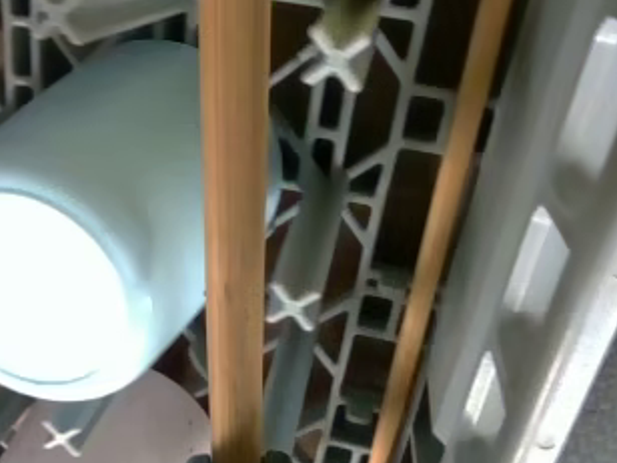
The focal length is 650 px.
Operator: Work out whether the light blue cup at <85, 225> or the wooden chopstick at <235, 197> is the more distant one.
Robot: The light blue cup.
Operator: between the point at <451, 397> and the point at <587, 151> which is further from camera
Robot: The point at <451, 397>.
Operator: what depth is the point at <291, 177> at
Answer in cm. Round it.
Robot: About 21 centimeters.
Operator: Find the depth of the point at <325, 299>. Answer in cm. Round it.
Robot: About 23 centimeters.
